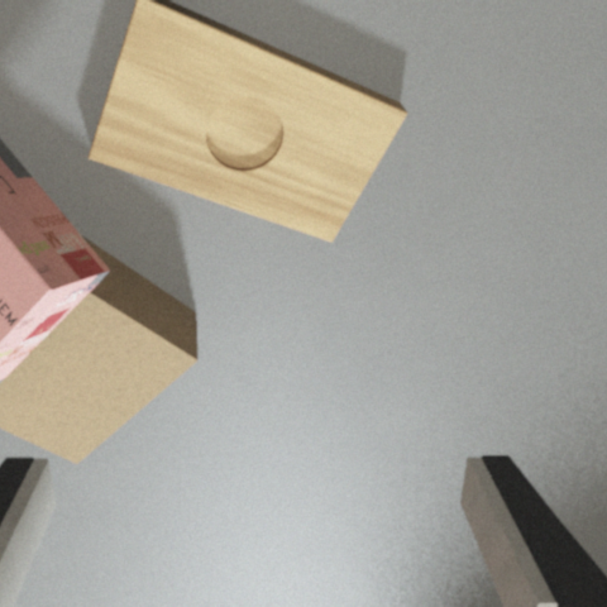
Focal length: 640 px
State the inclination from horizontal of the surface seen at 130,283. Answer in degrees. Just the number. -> 90
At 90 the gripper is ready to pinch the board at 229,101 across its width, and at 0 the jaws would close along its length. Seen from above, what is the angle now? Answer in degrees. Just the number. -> 24
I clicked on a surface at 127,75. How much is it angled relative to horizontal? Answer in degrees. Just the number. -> 0
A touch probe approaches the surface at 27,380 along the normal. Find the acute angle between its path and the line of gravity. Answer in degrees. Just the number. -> 0
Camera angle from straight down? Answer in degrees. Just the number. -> 39
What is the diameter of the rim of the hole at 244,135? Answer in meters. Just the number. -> 0.03
